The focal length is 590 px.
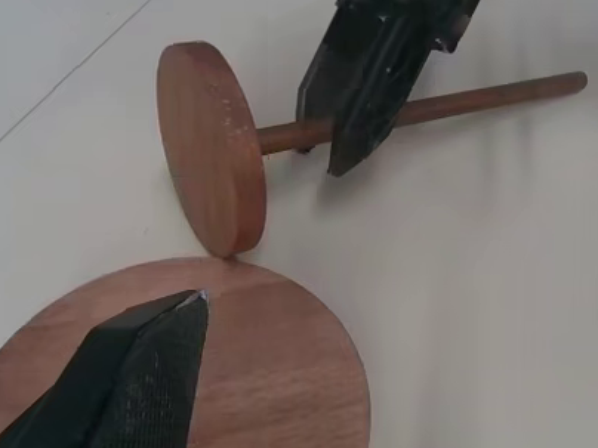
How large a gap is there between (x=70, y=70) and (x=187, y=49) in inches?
7.40

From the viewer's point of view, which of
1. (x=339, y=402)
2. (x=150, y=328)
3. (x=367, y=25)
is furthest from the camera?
(x=367, y=25)

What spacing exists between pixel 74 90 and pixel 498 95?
0.254 meters

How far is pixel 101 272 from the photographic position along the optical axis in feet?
0.876

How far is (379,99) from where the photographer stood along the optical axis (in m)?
0.247

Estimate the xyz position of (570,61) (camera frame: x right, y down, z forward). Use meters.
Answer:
(0.185, -0.111, 0.384)

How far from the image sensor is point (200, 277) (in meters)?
0.245

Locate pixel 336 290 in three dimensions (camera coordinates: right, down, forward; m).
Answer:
(0.017, 0.029, 0.254)

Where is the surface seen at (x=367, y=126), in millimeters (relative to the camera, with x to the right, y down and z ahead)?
(30, -42, 252)

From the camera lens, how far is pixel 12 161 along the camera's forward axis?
32.6 cm

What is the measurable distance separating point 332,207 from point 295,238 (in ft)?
0.089

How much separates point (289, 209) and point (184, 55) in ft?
0.291

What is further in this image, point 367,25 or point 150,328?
point 367,25

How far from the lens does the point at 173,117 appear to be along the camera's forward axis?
26.6 centimetres

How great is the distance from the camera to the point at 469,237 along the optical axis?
0.898 ft

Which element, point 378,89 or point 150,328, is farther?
point 378,89

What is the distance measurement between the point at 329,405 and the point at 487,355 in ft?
0.233

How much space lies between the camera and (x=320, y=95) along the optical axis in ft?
0.901

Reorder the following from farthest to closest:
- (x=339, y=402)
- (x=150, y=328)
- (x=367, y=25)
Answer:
(x=367, y=25) > (x=339, y=402) > (x=150, y=328)

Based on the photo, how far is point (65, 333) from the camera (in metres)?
0.229

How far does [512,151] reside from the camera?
31.8cm

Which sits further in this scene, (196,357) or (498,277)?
(498,277)
